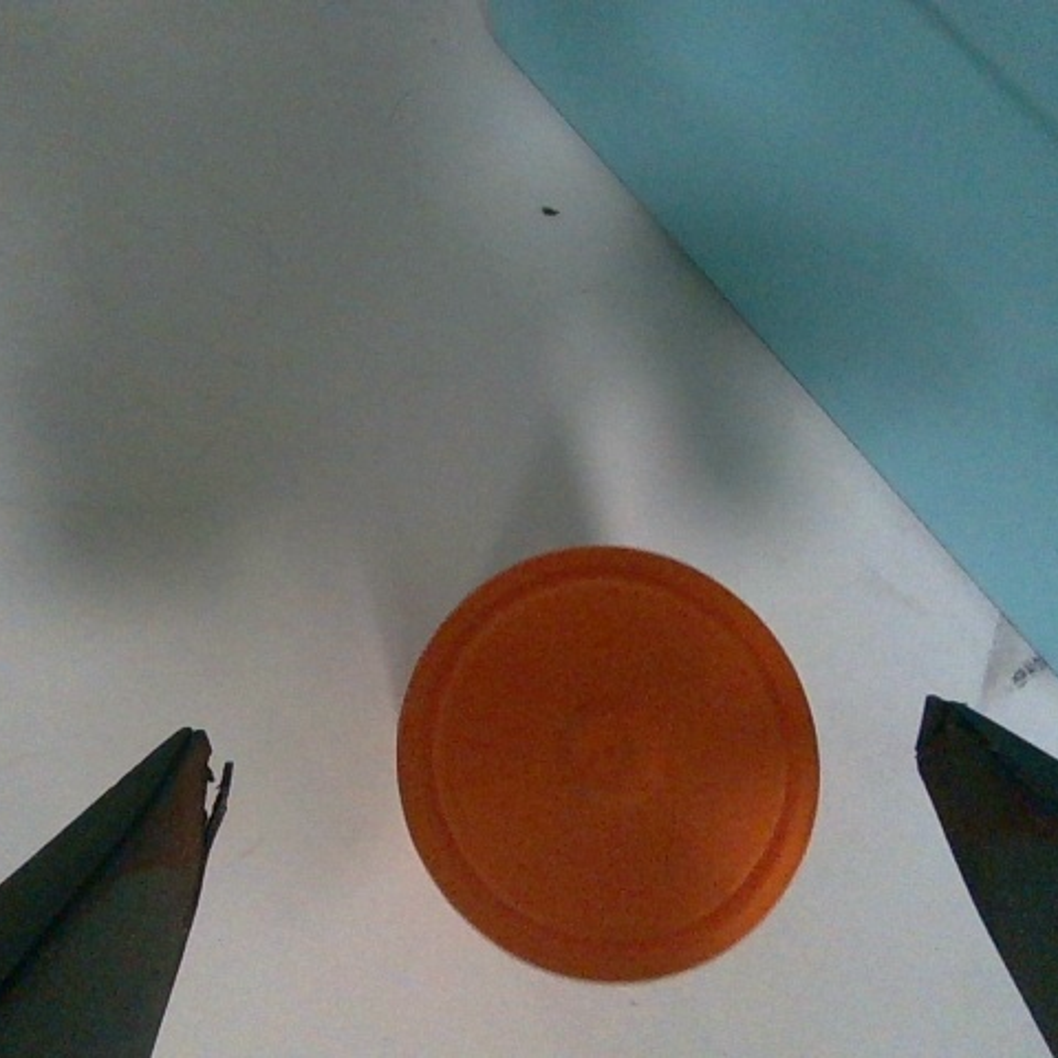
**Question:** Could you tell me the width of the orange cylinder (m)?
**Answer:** 0.043 metres

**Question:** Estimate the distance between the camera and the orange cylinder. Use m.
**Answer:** 0.089 metres

